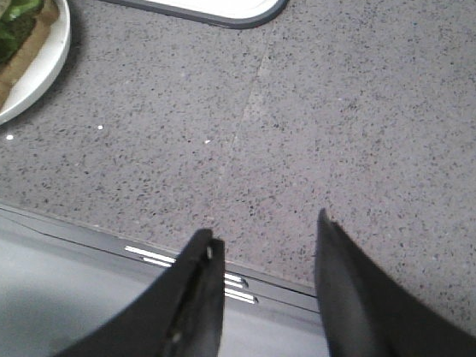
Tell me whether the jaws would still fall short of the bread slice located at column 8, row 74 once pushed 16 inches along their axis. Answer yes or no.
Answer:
no
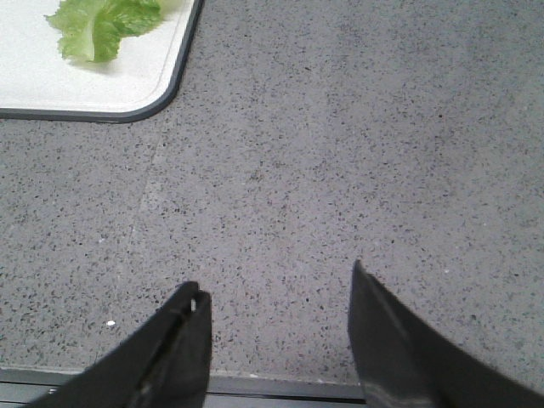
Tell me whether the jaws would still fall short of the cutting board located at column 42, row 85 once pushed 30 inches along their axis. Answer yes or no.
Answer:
no
